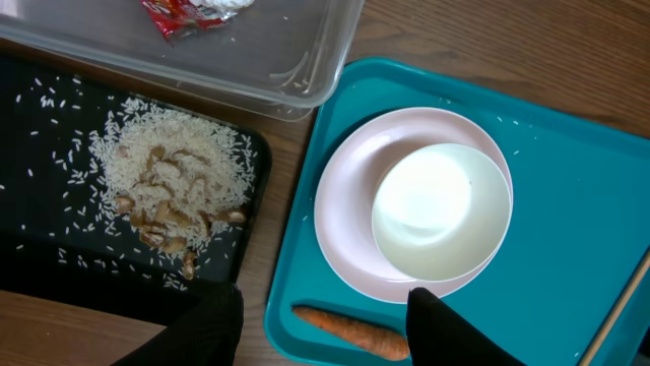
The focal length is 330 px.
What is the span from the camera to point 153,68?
214 mm

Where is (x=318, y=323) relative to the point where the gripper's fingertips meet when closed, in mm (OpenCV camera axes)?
(-7, 105, 232)

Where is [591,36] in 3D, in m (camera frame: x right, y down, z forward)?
(0.249, -0.138, 0.306)

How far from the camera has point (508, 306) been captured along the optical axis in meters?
0.355

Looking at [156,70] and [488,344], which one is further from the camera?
[156,70]

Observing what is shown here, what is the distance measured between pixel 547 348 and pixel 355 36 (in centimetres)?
39.7

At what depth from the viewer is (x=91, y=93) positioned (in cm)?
27.5

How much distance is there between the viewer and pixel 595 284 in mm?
359

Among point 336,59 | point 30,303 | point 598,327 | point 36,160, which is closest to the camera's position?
point 336,59

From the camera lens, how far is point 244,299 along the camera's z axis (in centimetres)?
33.0

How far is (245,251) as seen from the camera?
0.318 metres

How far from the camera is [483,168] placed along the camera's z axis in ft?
0.941

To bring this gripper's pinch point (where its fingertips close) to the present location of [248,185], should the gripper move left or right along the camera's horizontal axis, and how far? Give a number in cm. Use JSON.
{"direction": "left", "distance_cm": 7.0}

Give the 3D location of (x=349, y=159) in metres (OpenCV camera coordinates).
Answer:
(0.021, -0.022, 0.293)

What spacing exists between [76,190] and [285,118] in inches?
7.74

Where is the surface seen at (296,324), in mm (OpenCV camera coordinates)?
(-31, 144, 336)

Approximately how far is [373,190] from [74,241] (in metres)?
0.279

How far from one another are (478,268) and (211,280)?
10.25 inches

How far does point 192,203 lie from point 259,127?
0.295 ft

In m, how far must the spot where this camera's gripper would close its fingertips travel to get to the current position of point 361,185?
0.214

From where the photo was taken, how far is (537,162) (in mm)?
323

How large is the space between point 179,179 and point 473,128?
262mm

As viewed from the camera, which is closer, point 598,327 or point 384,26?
point 384,26

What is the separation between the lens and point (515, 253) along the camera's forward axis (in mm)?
342

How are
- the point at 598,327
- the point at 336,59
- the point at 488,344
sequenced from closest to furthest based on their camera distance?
1. the point at 488,344
2. the point at 336,59
3. the point at 598,327

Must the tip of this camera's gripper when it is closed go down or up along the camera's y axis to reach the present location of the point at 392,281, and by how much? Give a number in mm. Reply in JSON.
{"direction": "down", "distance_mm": 63}
